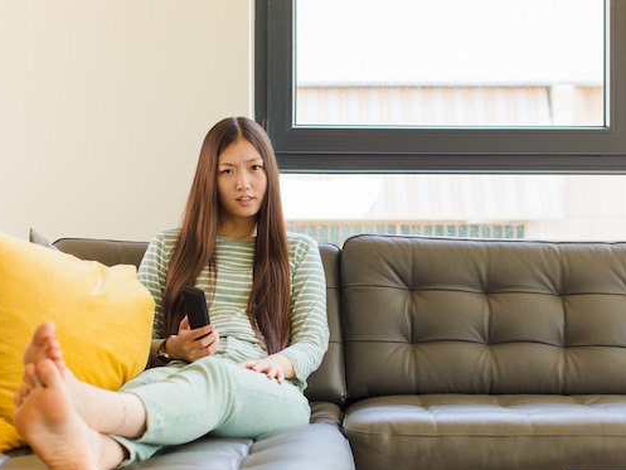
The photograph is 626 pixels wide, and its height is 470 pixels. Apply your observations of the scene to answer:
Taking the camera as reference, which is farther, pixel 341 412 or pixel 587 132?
pixel 587 132

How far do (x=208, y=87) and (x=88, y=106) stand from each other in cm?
39

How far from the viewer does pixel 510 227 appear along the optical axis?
9.88ft

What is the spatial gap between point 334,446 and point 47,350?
0.61m

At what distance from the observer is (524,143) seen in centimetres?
283

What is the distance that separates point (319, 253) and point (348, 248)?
0.51ft

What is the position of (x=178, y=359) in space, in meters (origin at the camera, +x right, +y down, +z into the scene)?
(-0.31, 0.29, 1.92)

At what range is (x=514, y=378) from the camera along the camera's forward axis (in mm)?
2257

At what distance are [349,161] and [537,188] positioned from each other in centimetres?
72

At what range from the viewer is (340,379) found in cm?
224

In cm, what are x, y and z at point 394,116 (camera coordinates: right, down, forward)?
(29, -42, 291)

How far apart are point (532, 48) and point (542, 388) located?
1277 millimetres

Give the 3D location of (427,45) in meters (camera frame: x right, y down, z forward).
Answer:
(0.41, -0.67, 2.92)

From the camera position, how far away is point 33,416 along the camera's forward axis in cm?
124

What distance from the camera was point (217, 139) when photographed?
2173 millimetres

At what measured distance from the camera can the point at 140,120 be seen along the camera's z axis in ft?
8.93

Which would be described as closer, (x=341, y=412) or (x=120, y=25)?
(x=341, y=412)

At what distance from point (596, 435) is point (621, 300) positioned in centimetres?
65

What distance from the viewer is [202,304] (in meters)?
1.74

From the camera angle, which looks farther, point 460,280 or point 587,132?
point 587,132

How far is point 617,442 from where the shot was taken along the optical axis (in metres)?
1.81
